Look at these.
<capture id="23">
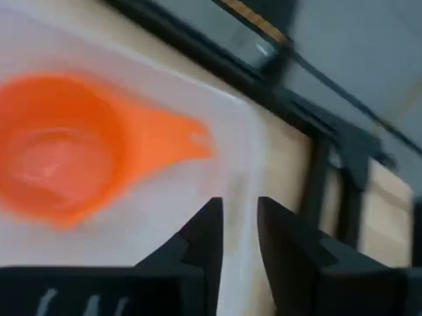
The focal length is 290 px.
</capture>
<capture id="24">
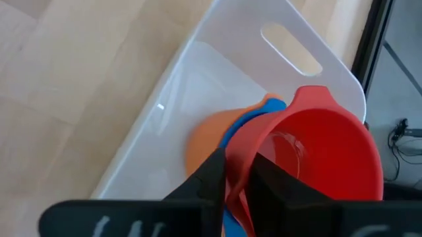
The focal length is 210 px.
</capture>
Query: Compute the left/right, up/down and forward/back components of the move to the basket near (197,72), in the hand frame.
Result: left: 2.2 centimeters / up: 3.0 centimeters / forward: 8.6 centimeters
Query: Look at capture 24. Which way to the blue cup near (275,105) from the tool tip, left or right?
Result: right
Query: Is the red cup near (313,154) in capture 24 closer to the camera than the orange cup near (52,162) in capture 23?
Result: yep
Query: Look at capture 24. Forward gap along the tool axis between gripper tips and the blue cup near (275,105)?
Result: roughly 3.4 centimeters
